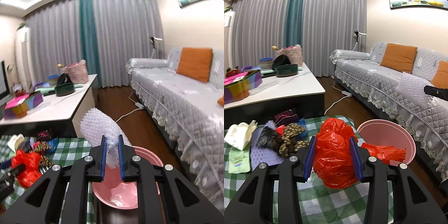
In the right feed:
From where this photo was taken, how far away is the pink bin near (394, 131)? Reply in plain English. 0.433 meters from the camera.
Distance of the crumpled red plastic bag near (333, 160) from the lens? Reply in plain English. It's about 0.101 meters away.
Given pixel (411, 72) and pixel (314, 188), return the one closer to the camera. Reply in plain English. Closer: pixel (314, 188)
